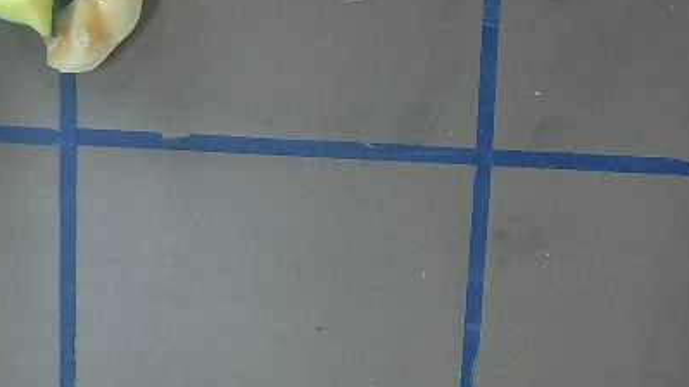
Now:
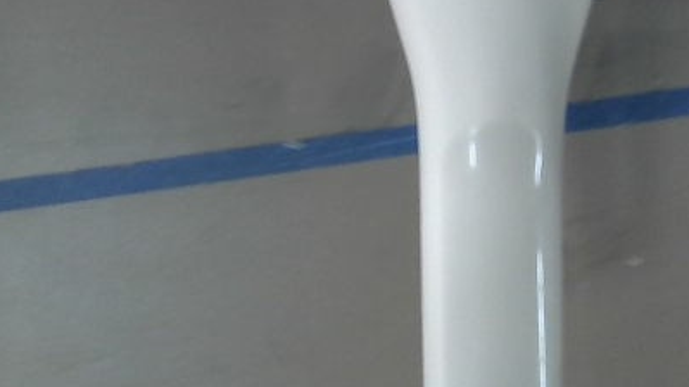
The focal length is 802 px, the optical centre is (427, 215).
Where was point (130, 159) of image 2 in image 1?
[285, 137]
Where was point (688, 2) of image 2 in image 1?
[586, 108]
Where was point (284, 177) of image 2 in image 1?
[360, 162]
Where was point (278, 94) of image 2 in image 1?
[366, 117]
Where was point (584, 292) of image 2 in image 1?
[516, 266]
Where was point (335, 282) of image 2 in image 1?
[375, 228]
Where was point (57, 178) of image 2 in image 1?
[247, 140]
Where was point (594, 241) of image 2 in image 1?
[525, 234]
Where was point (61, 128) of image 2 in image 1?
[256, 115]
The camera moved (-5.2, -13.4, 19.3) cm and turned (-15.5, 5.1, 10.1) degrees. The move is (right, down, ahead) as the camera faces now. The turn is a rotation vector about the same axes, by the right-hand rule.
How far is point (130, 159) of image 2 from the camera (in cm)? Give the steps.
In image 1: (285, 137)
Lens distortion: small
Corrected for the turn = (285, 137) rotated by (15.5, -5.1, -10.1) degrees = (166, -61)
Parallax in y = -61 - 159 = -220 px
Pixels from centre = -61 - 215 = -276 px
Depth = (focal length * move down - pixels from centre * move ahead) / parallax = (802 * (-13.4) - (-276) * 19.3) / (-220) = (-10746.8 - (-5326.8)) / (-220) = -5420 / (-220) = 24.6 cm
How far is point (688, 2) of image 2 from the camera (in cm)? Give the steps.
In image 1: (586, 108)
Lens distortion: small
Corrected for the turn = (586, 108) rotated by (15.5, -5.1, -10.1) degrees = (480, -146)
Parallax in x = 480 - 688 = -208 px
Pixels from centre = 480 - 427 = 53 px
Depth = (focal length * move right - pixels from centre * move ahead) / parallax = (802 * (-5.2) - 53 * 19.3) / (-208) = (-4170.4 - 1022.9) / (-208) = -5193.3 / (-208) = 25.0 cm
